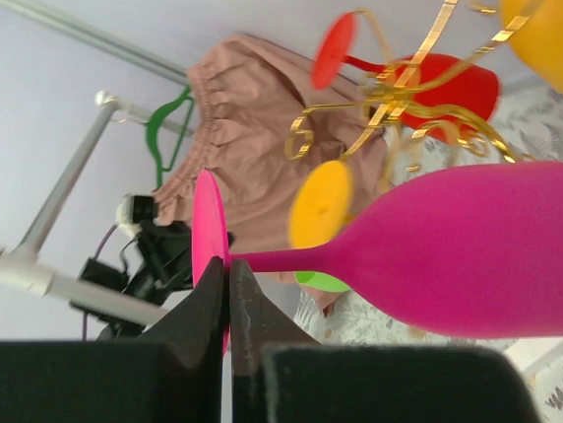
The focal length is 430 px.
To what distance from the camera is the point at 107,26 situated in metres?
0.83

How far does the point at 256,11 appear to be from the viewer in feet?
2.19

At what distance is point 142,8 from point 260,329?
2.620ft

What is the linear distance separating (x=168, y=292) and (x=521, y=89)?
1.894ft

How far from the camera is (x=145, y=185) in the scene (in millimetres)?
900

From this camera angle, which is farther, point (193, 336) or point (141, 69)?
point (141, 69)

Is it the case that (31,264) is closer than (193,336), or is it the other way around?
(193,336)

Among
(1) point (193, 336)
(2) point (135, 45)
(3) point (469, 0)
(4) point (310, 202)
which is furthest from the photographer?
(2) point (135, 45)

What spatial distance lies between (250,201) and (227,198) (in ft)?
0.15

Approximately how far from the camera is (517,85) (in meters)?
0.67

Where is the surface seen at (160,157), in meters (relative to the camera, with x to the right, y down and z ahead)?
(-0.232, -0.104, 0.795)

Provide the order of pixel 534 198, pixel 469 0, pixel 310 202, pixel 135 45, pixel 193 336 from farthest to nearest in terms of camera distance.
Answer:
pixel 135 45 → pixel 469 0 → pixel 310 202 → pixel 534 198 → pixel 193 336

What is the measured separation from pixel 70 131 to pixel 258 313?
89.9cm

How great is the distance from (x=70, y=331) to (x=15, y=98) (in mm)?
495

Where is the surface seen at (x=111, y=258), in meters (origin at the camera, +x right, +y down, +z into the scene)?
(-0.359, 0.100, 0.864)

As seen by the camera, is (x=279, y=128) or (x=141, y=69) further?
(x=141, y=69)

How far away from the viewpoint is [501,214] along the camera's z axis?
153mm

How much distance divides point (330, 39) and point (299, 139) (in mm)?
442

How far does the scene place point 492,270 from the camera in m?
0.15

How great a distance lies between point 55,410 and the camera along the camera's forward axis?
2.8cm

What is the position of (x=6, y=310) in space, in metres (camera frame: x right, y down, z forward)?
(-0.551, 0.198, 0.792)

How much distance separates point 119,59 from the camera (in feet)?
2.94

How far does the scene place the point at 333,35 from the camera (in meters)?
0.42
